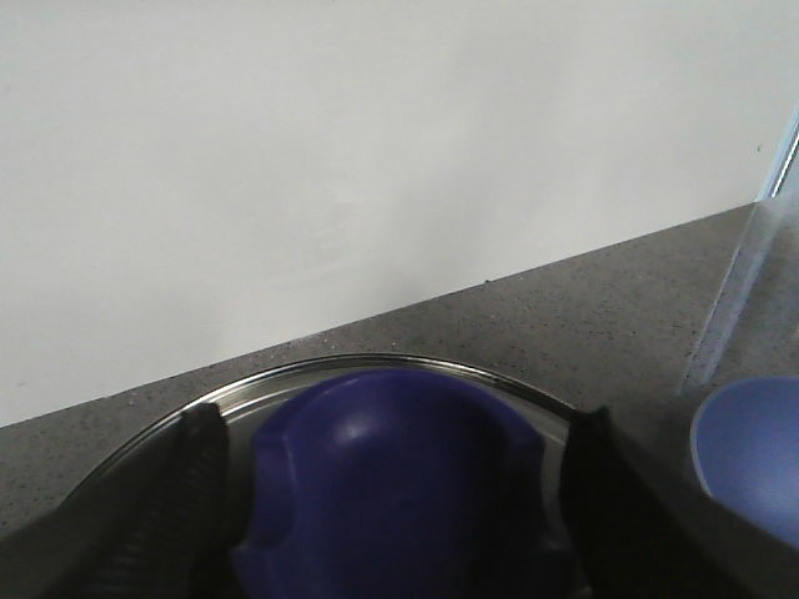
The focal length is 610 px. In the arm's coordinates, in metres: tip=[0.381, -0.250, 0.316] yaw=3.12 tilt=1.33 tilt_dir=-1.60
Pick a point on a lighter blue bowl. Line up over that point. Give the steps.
Lighter blue bowl: pixel (744, 431)
Going straight down, the gripper lands at: (396, 464)
Gap right in the picture ≈ 0.194 m
Gap up in the picture ≈ 0.147 m
Picture right, in the arm's axes = (cos(yaw), sin(yaw)) = (cos(3.12), sin(3.12)) = (-1.000, 0.022)
Picture up, in the arm's axes = (-sin(yaw), cos(yaw)) = (-0.022, -1.000)
Move = gap right × picture right + gap up × picture up = 0.194 × (-1.000, 0.022) + 0.147 × (-0.022, -1.000) = (-0.197, -0.143) m
Goal = tip + move = (0.381, -0.250) + (-0.197, -0.143) = (0.184, -0.393) m
Distance to move = √((-0.197)² + (-0.143)²) = 0.243 m
Already lined up (within 0.02 m)? 0.243 ≥ 0.02, so no
